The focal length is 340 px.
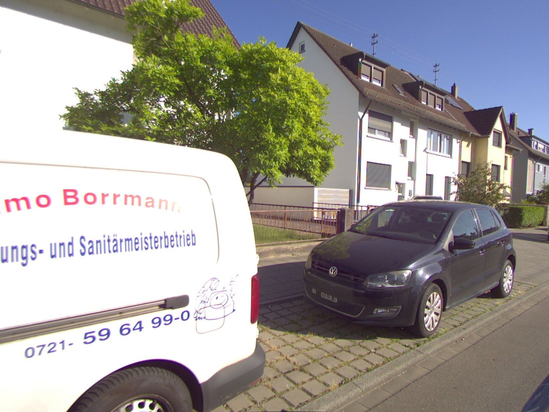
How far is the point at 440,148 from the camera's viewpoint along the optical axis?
23067 mm

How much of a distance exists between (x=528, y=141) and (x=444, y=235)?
42535 mm

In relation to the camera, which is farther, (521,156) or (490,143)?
(521,156)

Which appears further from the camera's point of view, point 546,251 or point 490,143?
point 490,143

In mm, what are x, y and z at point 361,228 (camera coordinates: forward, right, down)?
(4823, 1254, 312)

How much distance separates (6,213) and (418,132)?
74.5ft

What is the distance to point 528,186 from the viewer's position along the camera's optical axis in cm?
3579

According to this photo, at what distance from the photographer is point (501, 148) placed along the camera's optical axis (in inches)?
1066

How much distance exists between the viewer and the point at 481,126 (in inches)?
1032

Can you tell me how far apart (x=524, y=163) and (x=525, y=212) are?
2475 centimetres

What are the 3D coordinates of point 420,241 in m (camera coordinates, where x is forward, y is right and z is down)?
(3.97, 1.75, 0.41)

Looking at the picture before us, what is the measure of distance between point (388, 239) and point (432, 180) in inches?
820

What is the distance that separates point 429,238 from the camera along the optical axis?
4.06 metres

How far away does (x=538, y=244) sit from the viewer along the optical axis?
34.7 feet

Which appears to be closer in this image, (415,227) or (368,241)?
(368,241)

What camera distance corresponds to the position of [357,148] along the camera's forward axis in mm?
17585

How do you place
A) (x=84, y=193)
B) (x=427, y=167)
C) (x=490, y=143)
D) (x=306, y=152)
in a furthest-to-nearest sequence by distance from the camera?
(x=490, y=143), (x=427, y=167), (x=306, y=152), (x=84, y=193)

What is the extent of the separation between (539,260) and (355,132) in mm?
11154

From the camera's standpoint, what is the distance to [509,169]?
31.1m

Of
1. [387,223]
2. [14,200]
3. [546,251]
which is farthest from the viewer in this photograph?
[546,251]

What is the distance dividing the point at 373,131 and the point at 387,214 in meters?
14.9

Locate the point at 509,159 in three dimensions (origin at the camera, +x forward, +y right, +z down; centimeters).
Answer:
(3137, 2237, -426)

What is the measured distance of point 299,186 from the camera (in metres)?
16.7
